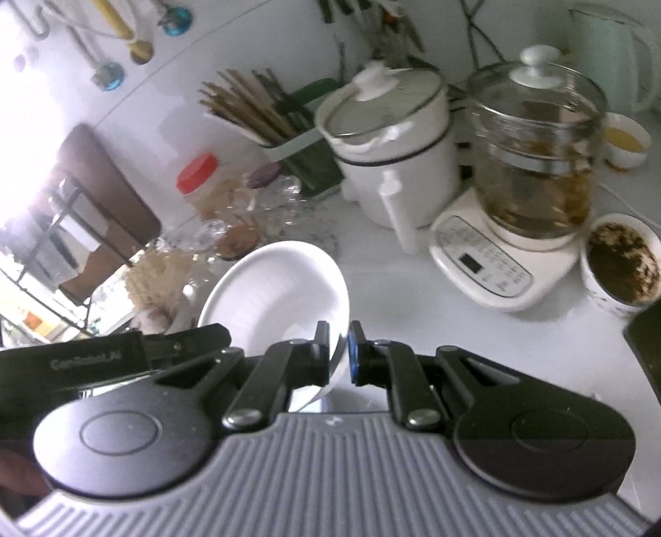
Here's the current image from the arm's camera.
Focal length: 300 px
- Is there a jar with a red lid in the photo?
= Yes, a jar with a red lid stands near the wall.
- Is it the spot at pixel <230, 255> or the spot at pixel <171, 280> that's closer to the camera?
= spot at pixel <230, 255>
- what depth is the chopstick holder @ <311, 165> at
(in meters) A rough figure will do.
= 0.51
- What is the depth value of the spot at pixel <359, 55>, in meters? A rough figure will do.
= 0.44
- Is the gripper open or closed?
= The gripper is slightly open, with a narrow gap between its fingertips.
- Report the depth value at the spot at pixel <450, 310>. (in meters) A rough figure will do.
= 0.34
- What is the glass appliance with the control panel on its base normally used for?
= It is normally used for boiling water or brewing tea.
